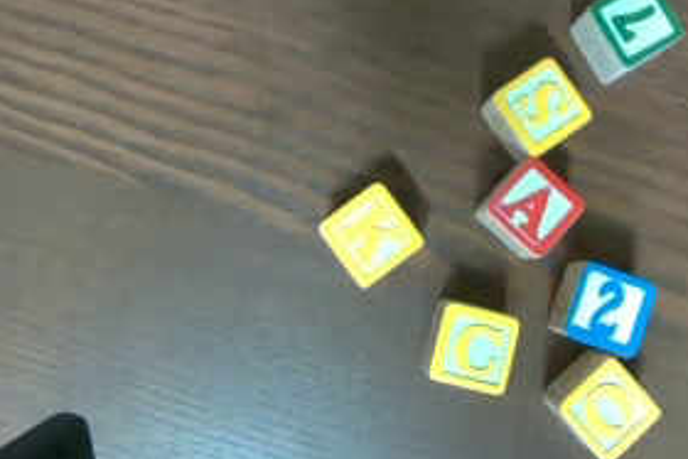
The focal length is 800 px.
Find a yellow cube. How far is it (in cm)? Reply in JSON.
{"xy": [372, 236], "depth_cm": 30.5}
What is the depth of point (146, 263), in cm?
32.9
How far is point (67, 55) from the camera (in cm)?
33.7
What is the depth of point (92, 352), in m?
0.325
